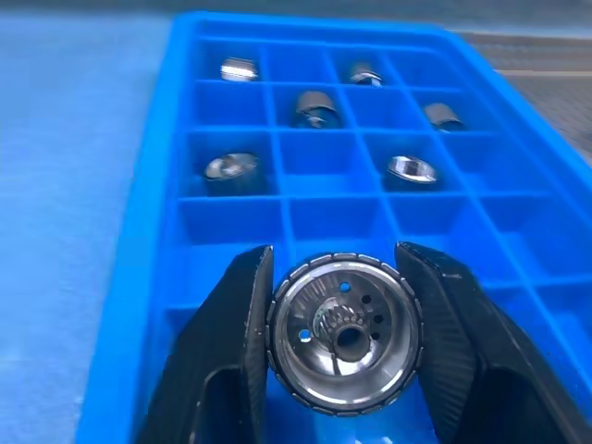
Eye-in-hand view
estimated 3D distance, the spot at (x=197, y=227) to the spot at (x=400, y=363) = 11.9 cm
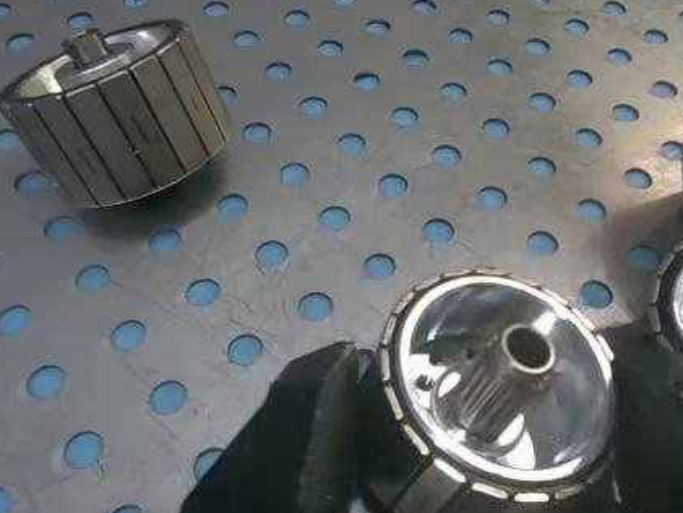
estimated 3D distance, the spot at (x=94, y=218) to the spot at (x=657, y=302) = 10.7 cm
